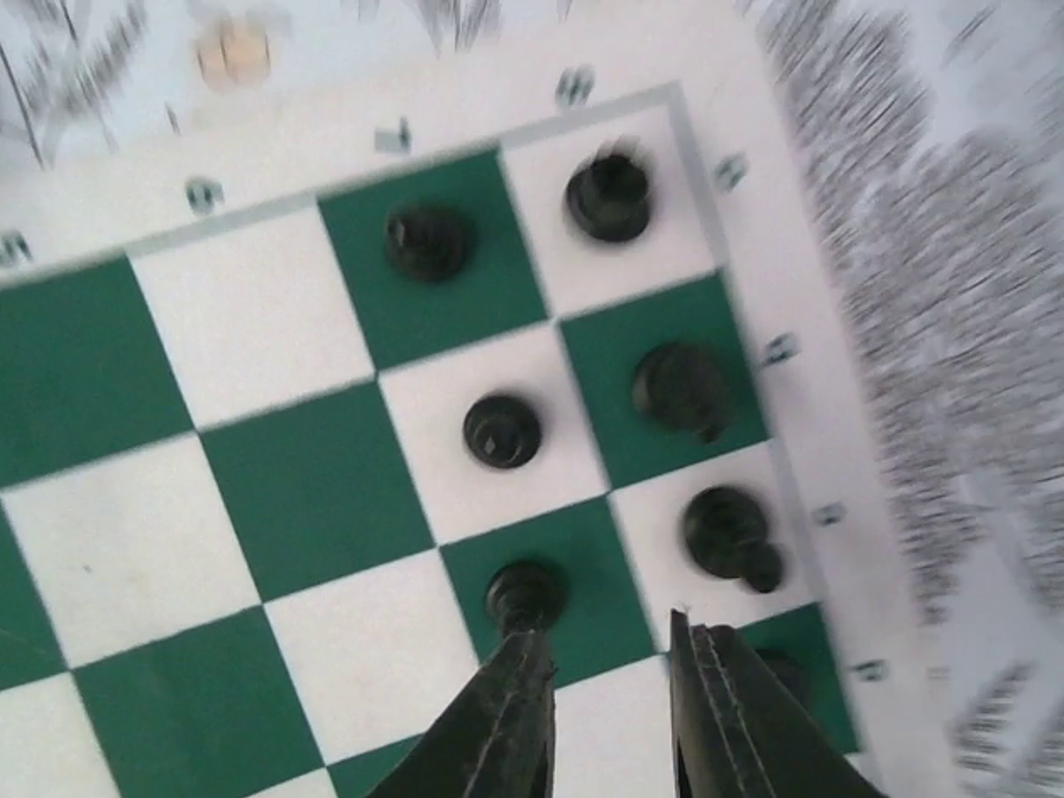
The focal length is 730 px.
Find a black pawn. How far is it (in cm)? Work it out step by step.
Position in the image: (498, 426)
Opposite edges: (485, 397), (519, 465)
Apparent size = √((519 − 485)² + (465 − 397)²) = 76 px
Physical size ≈ 1.5 cm
Depth = focal length × physical size ÷ apparent size = 730 × 1.5 ÷ 76 = 14.4 cm
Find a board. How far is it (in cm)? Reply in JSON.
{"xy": [208, 531], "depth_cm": 14.4}
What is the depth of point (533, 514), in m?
0.150
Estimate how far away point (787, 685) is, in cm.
15.3
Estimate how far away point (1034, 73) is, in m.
0.153
